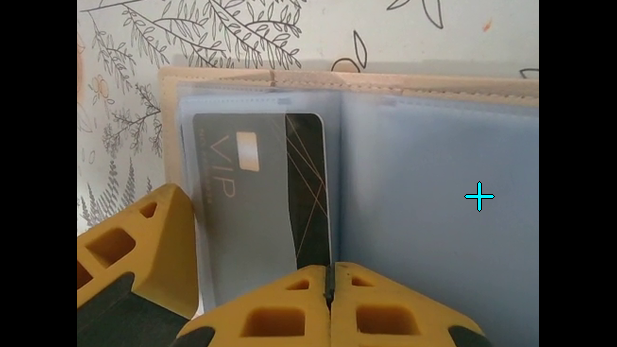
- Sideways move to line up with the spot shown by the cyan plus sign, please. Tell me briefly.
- 3.2 centimetres to the right.
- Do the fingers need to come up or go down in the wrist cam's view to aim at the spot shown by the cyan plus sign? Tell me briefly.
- Up, in the camera frame.
